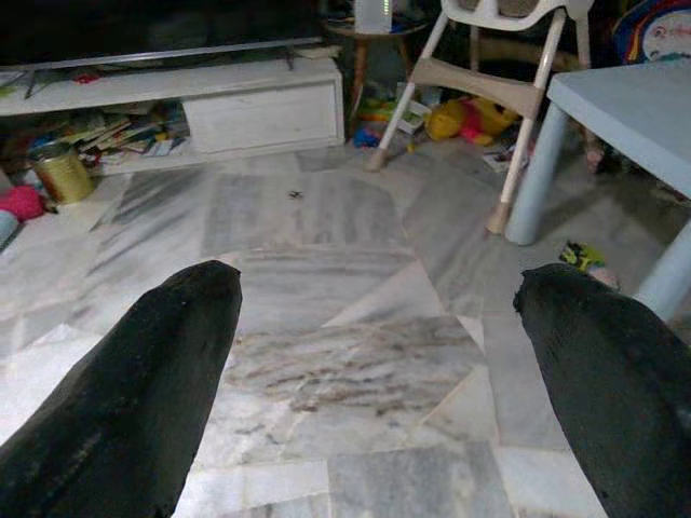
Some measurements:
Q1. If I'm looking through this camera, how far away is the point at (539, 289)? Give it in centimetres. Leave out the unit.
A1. 9.3

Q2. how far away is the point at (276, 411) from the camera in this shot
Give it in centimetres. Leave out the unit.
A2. 87.4

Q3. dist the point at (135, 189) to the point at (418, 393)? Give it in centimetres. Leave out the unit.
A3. 115.4

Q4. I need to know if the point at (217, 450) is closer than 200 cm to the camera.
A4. yes

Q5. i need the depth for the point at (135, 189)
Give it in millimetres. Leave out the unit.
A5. 1481

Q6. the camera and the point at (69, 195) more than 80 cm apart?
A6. yes

